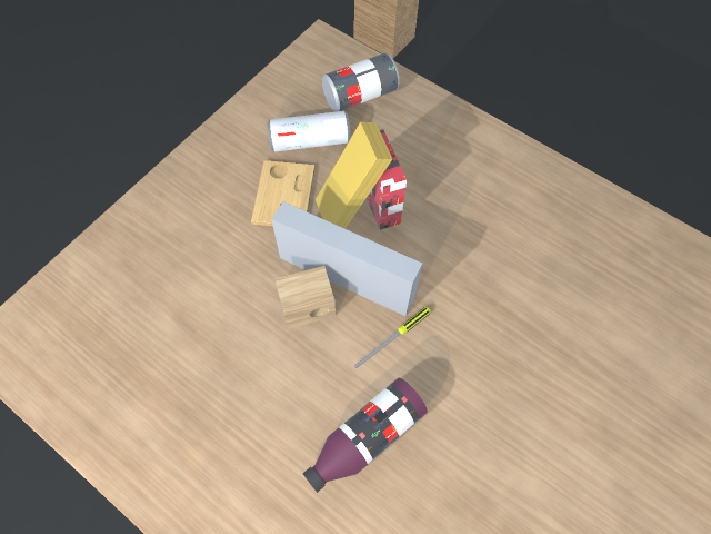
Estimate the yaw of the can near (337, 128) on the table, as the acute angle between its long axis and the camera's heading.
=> 80 degrees.
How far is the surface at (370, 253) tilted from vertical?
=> 90 degrees.
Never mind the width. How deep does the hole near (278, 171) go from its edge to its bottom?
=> 8 millimeters.
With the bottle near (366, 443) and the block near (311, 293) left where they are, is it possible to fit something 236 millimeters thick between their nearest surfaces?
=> No.
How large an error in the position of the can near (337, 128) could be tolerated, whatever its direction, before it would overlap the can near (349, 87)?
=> 13 millimeters.
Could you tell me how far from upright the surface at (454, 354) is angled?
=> 90 degrees.
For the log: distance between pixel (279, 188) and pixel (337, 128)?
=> 137 millimeters.
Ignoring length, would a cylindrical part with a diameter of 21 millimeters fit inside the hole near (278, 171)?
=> Yes.
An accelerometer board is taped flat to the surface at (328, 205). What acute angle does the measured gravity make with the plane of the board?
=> 25 degrees.
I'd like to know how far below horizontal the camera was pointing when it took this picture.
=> 63 degrees.
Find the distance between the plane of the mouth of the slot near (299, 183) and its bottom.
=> 5 millimeters.
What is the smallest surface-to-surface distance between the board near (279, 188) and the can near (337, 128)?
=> 16 millimeters.
